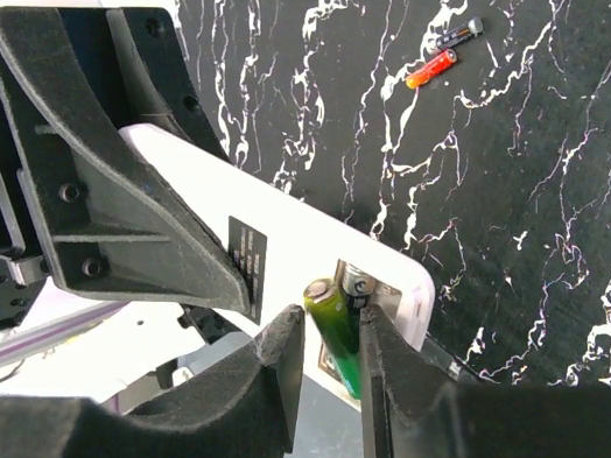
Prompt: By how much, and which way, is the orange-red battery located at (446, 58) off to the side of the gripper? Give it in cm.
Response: Looks like 7.4 cm to the right.

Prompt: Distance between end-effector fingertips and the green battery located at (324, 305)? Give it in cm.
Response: I estimate 0.7 cm.

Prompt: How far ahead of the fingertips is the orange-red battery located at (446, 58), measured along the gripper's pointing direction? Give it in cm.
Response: Around 24.8 cm forward.

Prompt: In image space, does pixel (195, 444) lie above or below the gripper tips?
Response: Pixel (195, 444) appears below the gripper tips in the 2D image.

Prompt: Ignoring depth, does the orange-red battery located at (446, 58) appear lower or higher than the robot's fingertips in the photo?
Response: The orange-red battery located at (446, 58) is higher in the photo.

